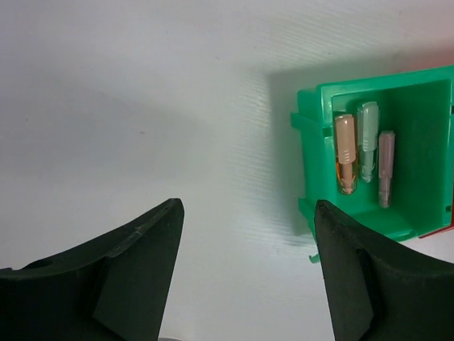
**Question:** Left or right: which way must the jaws travel to line up with the pale bluish stick seen at (368, 140)?
**Answer:** Right

**Question:** What is the Euclidean distance from the gripper fingertips to the tan stick seen at (346, 155)?
**Answer:** 7.2 inches

**Question:** Is the gripper currently to the right of the green bin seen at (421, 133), so that it must move left? Reply YES or NO.
**Answer:** NO

**Question:** How much approach distance remains between the fingertips and the pinkish-grey stick seen at (385, 169)?
**Answer:** 4.6 inches

**Question:** sideways move needed to align with the pinkish-grey stick seen at (385, 169)?
**Answer:** Right by 5.2 inches

